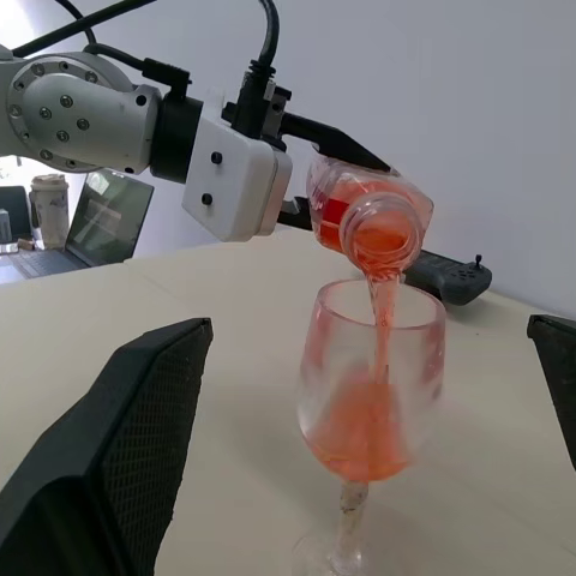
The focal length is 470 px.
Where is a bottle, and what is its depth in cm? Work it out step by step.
Location: (371, 216)
Edge pixels: (310, 208), (424, 234)
Size in pixels = sqrt((424 - 310)^2 + (234 - 208)^2) = 117 px
Real size: about 6.3 cm
Depth = focal length * real size / size in pixels = 470 * 6.3 / 117 = 25.3 cm
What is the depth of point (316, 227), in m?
0.259
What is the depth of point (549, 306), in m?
0.662
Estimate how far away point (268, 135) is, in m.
0.239
